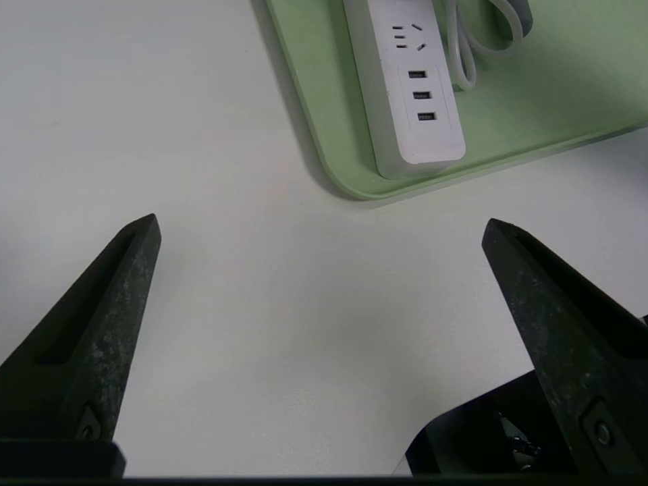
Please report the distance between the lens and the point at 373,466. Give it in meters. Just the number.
0.261
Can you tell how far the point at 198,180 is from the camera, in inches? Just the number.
9.9
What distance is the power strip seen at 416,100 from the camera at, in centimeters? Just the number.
27.4
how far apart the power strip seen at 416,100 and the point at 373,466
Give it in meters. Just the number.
0.223
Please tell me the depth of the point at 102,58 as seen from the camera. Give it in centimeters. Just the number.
24.5
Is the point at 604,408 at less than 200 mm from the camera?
Yes.
